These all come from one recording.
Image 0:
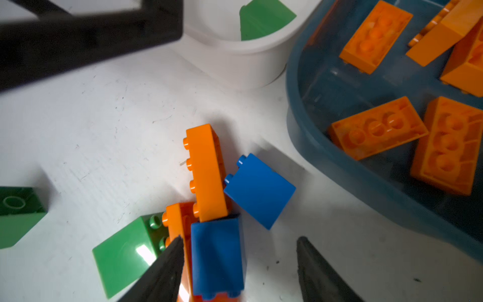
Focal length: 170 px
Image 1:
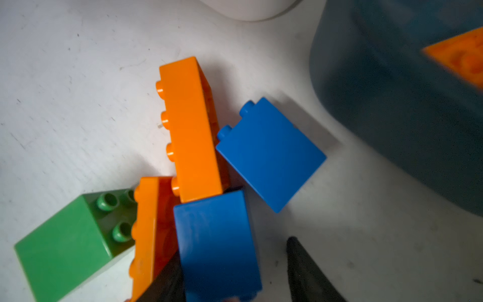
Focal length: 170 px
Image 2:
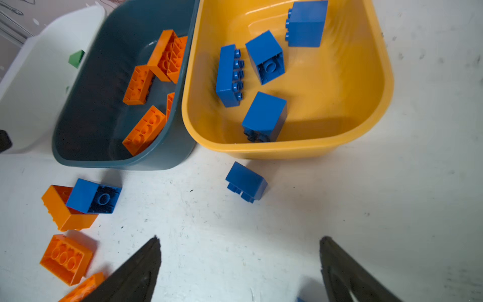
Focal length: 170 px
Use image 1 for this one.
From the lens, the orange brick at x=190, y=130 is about 0.079 meters away.
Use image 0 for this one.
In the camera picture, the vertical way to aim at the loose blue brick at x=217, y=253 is down.
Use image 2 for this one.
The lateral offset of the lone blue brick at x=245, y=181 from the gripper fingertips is 0.006 meters to the right.
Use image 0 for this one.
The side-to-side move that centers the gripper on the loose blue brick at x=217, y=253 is 0.014 meters to the left.
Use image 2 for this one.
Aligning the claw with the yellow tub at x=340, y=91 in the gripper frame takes 0.110 meters to the right and 0.056 meters up.
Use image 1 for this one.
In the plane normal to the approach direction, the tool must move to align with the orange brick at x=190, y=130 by 0.022 meters to the left and 0.059 meters up.
